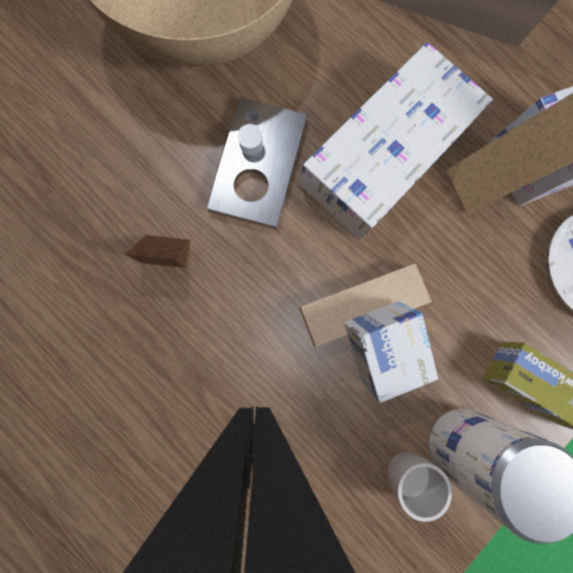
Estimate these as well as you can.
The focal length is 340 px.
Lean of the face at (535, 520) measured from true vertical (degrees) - 90°
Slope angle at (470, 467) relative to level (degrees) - 90°
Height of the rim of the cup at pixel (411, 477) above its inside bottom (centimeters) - 3.4 cm
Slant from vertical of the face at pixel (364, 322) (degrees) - 20°
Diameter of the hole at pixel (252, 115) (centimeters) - 1.4 cm
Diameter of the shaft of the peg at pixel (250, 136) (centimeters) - 2.7 cm
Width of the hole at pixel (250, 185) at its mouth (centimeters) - 3.9 cm
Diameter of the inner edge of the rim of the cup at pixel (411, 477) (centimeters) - 4.4 cm
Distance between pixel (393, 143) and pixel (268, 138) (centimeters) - 13.4 cm
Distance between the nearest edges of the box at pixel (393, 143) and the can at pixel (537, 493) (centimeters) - 20.4 cm
